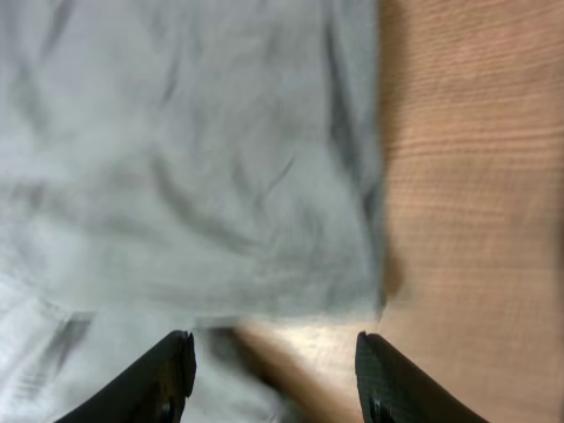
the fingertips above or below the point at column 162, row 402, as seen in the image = above
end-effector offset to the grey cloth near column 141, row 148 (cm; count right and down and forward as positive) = [-8.3, -0.8, 15.7]
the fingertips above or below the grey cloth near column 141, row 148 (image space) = below
